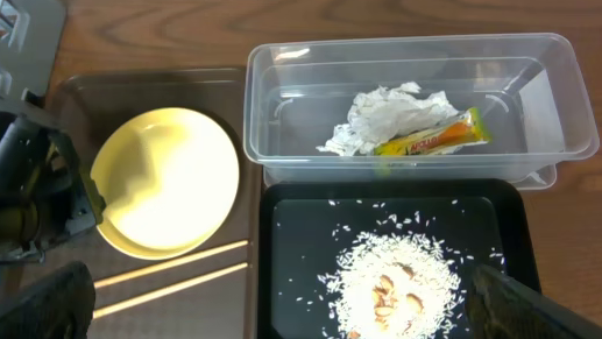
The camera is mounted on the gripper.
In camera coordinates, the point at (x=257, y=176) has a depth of 452 mm.
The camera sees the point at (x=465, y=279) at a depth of 407 mm.
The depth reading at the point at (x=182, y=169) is 457 mm.
